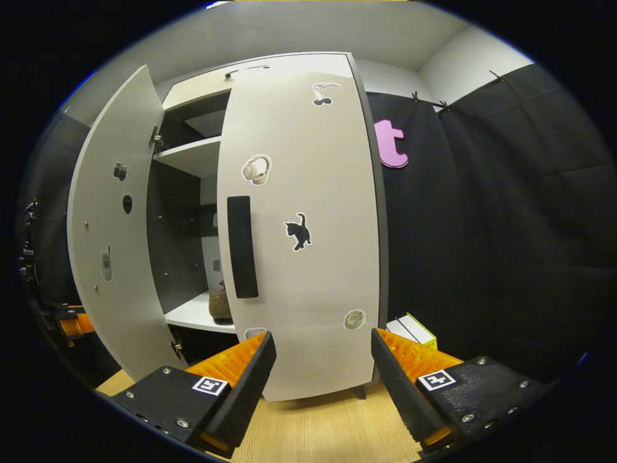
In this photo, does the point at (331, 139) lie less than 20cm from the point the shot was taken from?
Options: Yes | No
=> No
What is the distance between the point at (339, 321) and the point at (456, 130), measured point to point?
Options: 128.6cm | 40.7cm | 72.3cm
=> 128.6cm
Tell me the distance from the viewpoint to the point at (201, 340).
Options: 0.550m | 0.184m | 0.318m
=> 0.550m
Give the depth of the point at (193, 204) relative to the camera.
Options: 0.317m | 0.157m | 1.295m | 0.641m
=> 0.641m
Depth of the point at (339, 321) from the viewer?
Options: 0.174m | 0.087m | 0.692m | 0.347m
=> 0.347m
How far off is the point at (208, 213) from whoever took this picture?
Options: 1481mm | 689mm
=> 689mm
